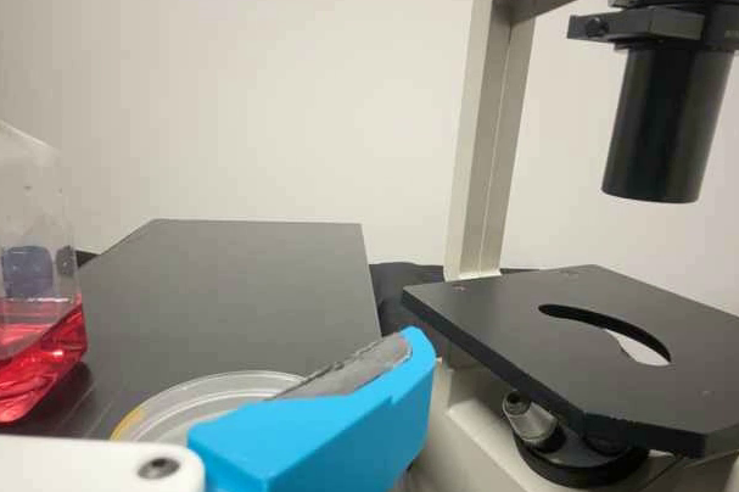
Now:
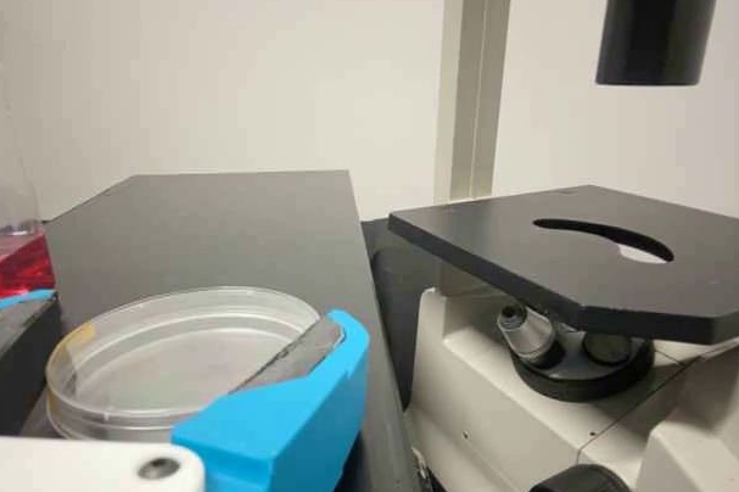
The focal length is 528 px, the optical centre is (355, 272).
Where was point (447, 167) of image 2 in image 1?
[458, 242]
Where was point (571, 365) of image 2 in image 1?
[571, 452]
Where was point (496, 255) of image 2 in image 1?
[503, 346]
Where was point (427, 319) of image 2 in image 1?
[433, 388]
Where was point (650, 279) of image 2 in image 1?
[649, 384]
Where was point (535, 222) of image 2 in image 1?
[539, 307]
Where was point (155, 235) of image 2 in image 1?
[177, 292]
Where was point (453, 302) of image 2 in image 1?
[459, 374]
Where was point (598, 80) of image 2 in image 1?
[604, 189]
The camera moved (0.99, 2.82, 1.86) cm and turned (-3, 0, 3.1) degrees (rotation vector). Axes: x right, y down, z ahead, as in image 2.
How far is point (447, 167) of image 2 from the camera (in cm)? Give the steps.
In image 1: (458, 242)
Lens distortion: small
Corrected for the turn = (458, 242) rotated by (3, 0, -3.1) degrees = (456, 209)
Parallax in y = 209 − 167 = 42 px
Pixels from centre = 209 − 272 = -63 px
Depth = (focal length × move down − pixels from centre × move ahead) ÷ parallax = (528 × 2.82 − (-63) × 1.86) ÷ 42 = (1488.96 − (-117.18)) ÷ 42 = 1606.14 ÷ 42 = 38.2 cm
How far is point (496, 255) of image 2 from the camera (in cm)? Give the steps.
In image 1: (503, 346)
Lens distortion: small
Corrected for the turn = (503, 346) rotated by (3, 0, -3.1) degrees = (505, 310)
Parallax in y = 310 − 255 = 55 px
Pixels from centre = 310 − 272 = 38 px
Depth = (focal length × move down − pixels from centre × move ahead) ÷ parallax = (528 × 2.82 − 38 × 1.86) ÷ 55 = (1488.96 − 70.68) ÷ 55 = 1418.28 ÷ 55 = 25.8 cm
